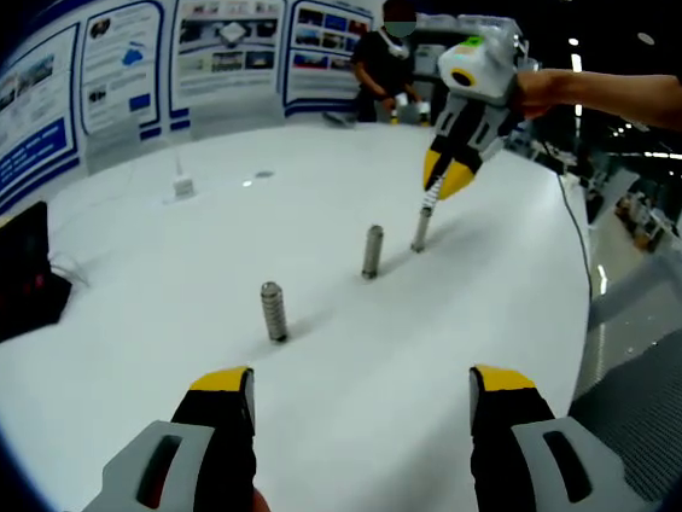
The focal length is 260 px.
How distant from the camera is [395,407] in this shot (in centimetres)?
15.5

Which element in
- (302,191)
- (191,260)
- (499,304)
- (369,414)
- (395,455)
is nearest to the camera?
(395,455)

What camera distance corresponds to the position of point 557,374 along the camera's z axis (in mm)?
160

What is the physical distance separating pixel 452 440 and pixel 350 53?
9.349 ft

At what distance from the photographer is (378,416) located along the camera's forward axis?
15.0 centimetres

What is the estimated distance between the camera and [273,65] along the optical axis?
5.500ft

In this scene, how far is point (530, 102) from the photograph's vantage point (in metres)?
0.190

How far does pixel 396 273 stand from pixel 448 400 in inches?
5.82

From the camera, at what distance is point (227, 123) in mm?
876

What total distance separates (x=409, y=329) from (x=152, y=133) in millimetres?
2151

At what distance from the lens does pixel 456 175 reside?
9.36 inches

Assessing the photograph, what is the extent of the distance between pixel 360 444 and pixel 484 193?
0.570 m

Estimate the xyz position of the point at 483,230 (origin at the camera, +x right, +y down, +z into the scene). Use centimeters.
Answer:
(23.3, -4.2, 37.3)

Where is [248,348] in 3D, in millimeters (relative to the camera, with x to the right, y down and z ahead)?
(-75, 74, 188)

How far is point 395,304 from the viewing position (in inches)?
9.31

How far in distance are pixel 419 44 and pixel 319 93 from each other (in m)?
1.359

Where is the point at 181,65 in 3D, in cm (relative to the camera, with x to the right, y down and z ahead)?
(-121.5, -138.4, 122.0)

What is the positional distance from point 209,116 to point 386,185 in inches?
31.86

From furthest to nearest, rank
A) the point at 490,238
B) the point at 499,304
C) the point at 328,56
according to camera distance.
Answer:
the point at 328,56 > the point at 490,238 > the point at 499,304

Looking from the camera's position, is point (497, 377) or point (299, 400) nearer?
point (497, 377)

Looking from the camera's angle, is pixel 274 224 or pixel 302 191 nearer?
pixel 274 224

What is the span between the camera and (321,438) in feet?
0.444

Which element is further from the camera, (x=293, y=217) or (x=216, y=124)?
(x=216, y=124)
